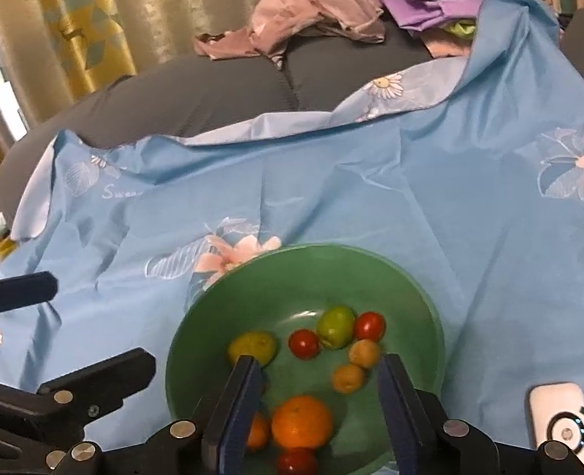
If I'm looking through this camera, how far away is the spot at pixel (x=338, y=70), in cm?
59
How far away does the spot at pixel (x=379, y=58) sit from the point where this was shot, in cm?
57
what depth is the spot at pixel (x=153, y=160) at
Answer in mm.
605
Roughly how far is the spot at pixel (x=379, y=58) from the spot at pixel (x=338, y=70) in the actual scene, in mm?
80
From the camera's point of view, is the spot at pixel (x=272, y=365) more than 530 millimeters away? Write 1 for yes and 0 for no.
0
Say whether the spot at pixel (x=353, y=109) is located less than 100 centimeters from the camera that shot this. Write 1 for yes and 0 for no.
1
